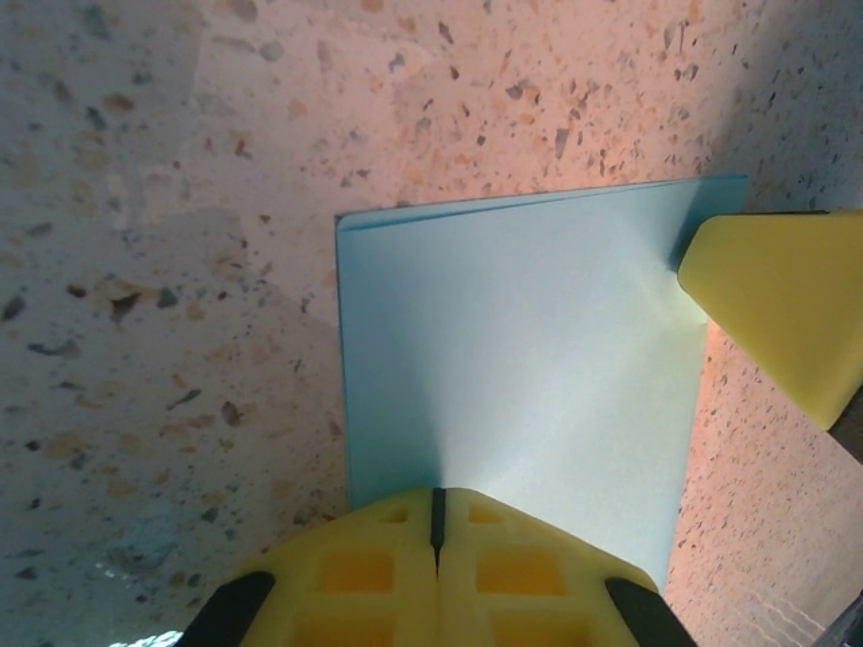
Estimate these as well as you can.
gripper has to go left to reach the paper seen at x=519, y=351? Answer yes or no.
no
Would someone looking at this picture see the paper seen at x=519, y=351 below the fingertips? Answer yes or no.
no
